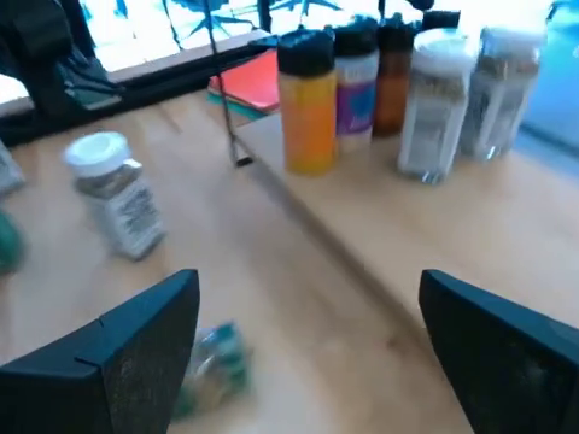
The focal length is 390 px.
### If image x increased to the left instead, would the x of the black lid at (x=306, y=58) minus the x of the white-lidded jar at (x=445, y=50) be negative or positive?
Positive

### Taking the top-left corner as the origin, which would have the minimum y pixel coordinate, the pale-lidded spice jar at (x=111, y=185) or the white-lidded jar at (x=445, y=50)?
The white-lidded jar

### Sliding the camera sideways to get the white-lidded jar at (x=445, y=50) out of the shot quickest, which way should it move, left or right?
Left

### Is the pale-lidded spice jar at (x=111, y=185) in the direction the gripper goes when it moves left in the camera image?
Yes

### Which side of the pale-lidded spice jar at (x=111, y=185) do I put my fingers on to slide it farther from the gripper, left or right, in the camera view?
Right

